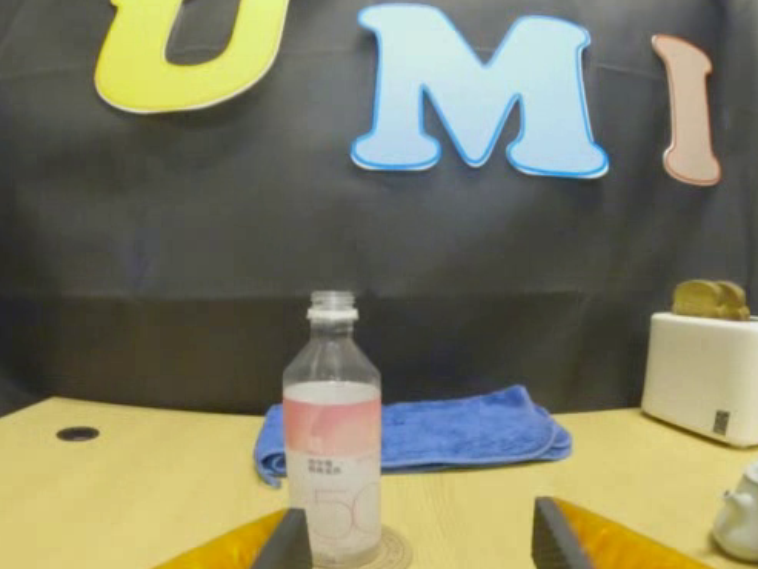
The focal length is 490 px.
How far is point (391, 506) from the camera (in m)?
0.406
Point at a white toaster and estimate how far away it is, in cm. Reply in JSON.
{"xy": [723, 363], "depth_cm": 51.1}
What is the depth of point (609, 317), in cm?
71.2
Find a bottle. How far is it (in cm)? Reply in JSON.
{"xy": [334, 376], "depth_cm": 29.2}
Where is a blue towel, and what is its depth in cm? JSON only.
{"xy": [491, 429], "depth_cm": 55.1}
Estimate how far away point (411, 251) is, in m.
0.654
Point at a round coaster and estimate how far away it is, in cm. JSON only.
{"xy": [388, 563], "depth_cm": 30.2}
